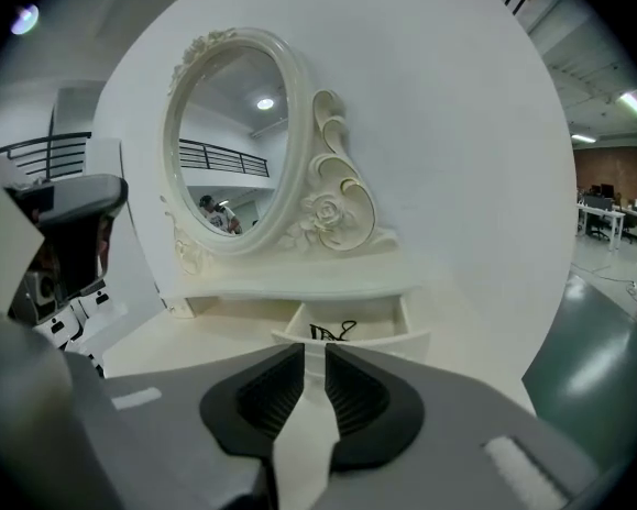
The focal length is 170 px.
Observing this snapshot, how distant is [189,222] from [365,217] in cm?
50.2

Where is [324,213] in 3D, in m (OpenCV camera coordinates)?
(0.010, -0.074, 0.294)

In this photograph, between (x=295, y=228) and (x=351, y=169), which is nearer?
(x=351, y=169)

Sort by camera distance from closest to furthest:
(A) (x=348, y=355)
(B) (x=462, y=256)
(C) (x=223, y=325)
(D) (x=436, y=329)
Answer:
1. (A) (x=348, y=355)
2. (D) (x=436, y=329)
3. (B) (x=462, y=256)
4. (C) (x=223, y=325)

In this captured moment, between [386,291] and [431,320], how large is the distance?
0.455ft

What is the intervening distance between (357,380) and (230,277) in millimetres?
454

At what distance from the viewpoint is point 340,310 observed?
9.25 inches

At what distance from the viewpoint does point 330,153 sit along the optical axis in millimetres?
271

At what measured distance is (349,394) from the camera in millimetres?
71

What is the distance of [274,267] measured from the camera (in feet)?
1.282

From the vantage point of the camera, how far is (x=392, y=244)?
0.295 meters

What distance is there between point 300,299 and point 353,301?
0.245 ft

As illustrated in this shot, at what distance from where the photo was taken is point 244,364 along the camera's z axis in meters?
0.069

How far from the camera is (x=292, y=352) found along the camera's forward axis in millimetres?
95

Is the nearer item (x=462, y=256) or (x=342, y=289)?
(x=342, y=289)

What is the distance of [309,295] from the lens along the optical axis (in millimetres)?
224

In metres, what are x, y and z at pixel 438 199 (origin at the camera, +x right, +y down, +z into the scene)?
(0.210, -0.099, 0.249)
